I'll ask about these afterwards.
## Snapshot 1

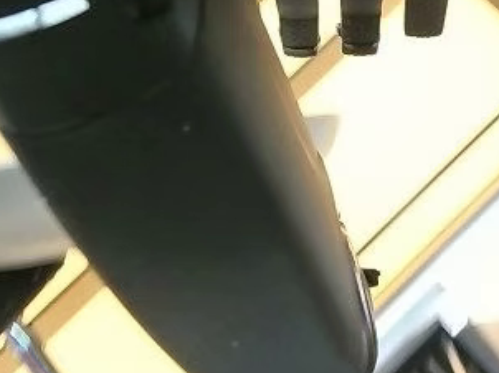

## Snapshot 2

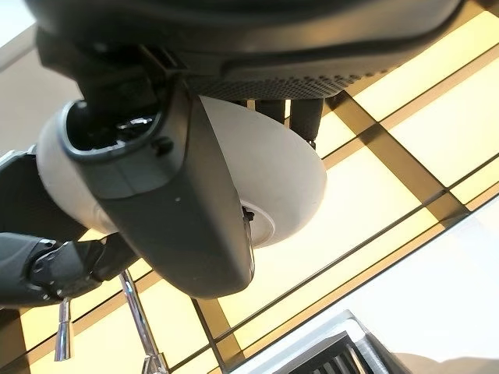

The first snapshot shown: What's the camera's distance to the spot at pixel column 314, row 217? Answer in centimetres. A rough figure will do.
8

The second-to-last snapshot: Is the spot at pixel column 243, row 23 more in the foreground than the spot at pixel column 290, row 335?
Yes

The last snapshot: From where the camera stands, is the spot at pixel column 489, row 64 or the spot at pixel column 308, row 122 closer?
spot at pixel column 308, row 122

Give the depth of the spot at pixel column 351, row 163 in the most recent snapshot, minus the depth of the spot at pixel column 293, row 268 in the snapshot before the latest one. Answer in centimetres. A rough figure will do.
65

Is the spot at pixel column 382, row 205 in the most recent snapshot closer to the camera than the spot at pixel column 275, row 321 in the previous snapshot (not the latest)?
No

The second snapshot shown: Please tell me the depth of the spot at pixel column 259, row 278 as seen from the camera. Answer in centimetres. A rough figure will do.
65

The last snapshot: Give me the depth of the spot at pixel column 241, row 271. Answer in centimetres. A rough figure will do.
9

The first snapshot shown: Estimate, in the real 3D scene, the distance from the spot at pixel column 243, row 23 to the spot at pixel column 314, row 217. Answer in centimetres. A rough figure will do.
3

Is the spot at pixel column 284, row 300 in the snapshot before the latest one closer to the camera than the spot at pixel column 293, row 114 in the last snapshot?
Yes

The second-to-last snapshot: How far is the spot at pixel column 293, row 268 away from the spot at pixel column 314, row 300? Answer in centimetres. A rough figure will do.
1

